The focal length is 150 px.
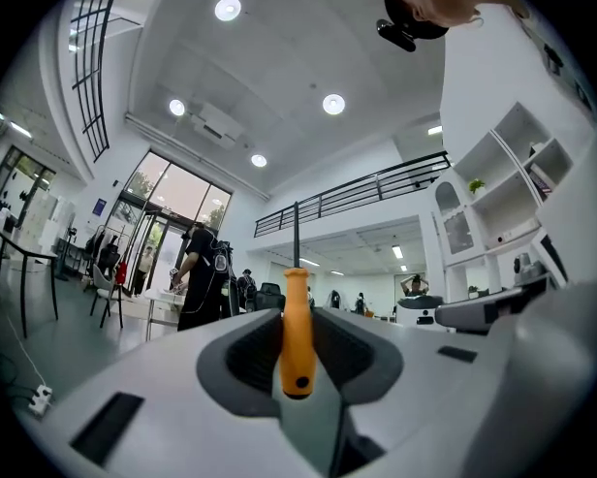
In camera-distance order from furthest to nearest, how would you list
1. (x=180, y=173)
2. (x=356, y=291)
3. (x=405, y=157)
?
(x=356, y=291) → (x=180, y=173) → (x=405, y=157)

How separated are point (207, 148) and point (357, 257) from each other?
6.322 metres

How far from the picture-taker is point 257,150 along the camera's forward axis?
4.469 meters

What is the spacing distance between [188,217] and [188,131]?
283.6 centimetres

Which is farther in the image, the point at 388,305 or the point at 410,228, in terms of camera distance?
the point at 388,305

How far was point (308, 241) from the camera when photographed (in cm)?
388.6

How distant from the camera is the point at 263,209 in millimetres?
5731

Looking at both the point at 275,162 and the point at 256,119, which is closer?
the point at 256,119

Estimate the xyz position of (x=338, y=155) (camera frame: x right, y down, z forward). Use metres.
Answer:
(1.223, -2.529, 4.017)

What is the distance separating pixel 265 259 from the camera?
5.538 meters

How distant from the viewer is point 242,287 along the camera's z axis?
10.478 feet

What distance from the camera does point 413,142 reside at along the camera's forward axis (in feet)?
10.080

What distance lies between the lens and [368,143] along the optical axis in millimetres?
3517

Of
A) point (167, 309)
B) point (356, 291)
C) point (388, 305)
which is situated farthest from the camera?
point (356, 291)

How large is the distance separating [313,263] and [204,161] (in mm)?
5510

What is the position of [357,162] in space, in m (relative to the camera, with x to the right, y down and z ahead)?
(1.596, -2.084, 3.576)

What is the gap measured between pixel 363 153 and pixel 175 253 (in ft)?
20.375

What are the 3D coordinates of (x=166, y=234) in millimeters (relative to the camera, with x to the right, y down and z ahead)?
(-3989, -154, 3510)

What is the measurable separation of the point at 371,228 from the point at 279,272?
4157 millimetres

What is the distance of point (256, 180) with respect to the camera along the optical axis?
5520 mm

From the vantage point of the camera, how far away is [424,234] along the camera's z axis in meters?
1.941

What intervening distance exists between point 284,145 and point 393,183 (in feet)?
11.345

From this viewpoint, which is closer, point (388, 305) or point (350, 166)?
point (350, 166)
